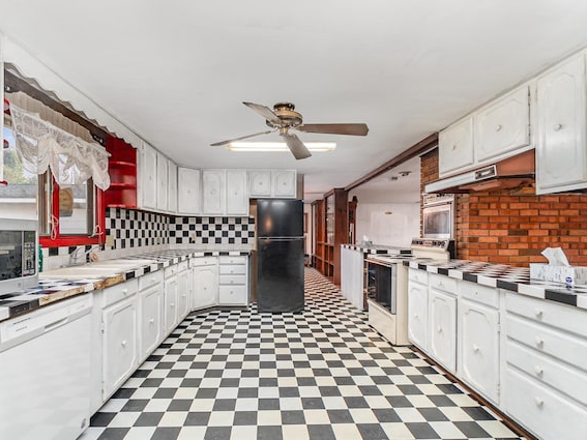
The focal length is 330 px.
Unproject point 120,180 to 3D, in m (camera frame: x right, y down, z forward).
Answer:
(-1.83, -0.42, 3.43)

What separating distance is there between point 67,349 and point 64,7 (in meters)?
1.64

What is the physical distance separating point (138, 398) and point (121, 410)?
0.54ft

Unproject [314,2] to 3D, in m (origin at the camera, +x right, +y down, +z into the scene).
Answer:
(0.09, -0.97, 1.50)

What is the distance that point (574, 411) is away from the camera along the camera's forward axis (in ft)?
5.37

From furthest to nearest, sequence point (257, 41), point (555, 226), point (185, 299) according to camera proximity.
point (185, 299) → point (555, 226) → point (257, 41)

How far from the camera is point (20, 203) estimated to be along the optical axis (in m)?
2.29

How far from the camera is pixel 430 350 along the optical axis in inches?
117

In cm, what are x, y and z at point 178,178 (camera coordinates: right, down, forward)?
(-174, -63, 496)

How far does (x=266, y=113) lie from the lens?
2205 mm

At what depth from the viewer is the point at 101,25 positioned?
1.61 meters

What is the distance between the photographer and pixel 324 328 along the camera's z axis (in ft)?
13.3

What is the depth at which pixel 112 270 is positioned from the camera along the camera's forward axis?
2474mm

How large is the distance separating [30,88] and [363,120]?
8.40 feet

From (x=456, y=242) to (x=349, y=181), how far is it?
3.32m

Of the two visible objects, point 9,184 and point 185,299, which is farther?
point 185,299

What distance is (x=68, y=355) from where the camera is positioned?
166cm

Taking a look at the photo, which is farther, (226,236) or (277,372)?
(226,236)

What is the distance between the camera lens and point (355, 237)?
410 inches

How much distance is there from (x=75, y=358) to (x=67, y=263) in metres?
1.34

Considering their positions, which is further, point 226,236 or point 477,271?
point 226,236

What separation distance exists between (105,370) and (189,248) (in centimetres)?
339

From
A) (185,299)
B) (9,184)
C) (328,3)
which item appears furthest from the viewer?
(185,299)
